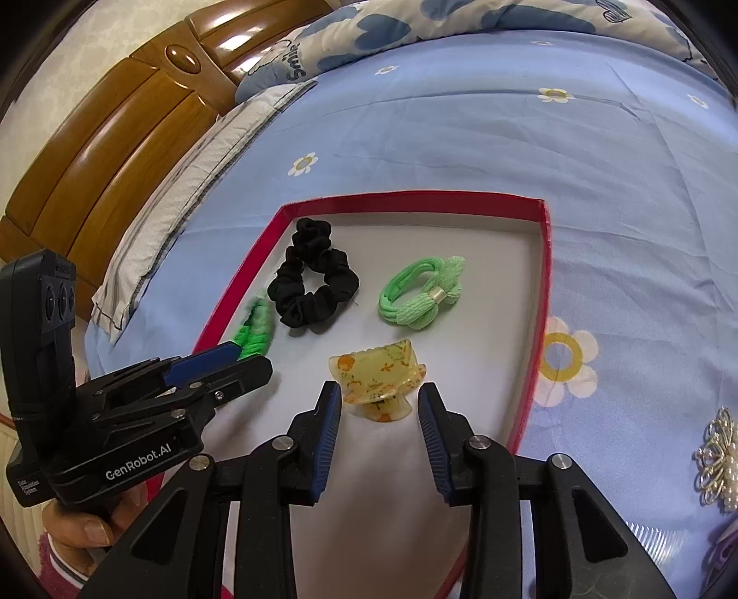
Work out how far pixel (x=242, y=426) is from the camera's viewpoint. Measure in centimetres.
~16.8 cm.
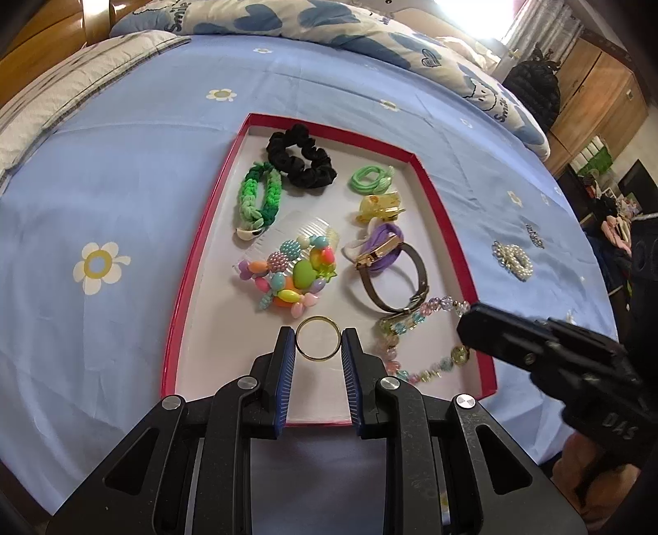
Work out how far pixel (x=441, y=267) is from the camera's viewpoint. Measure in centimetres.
~22.0 cm.
